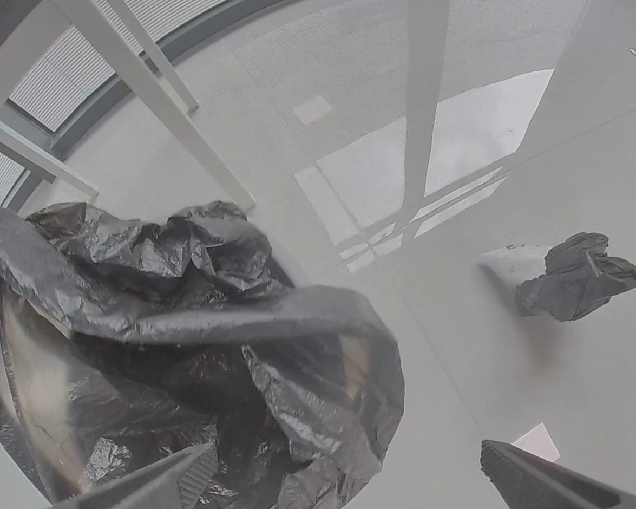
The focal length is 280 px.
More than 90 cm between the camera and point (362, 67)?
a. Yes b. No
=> b
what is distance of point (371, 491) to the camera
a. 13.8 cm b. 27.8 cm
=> b
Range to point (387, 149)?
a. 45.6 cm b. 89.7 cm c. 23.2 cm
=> a
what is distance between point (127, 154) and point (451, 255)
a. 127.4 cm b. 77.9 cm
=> b
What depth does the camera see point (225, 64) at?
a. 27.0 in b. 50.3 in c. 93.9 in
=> a
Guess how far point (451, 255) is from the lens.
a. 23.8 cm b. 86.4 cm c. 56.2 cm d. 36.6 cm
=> d
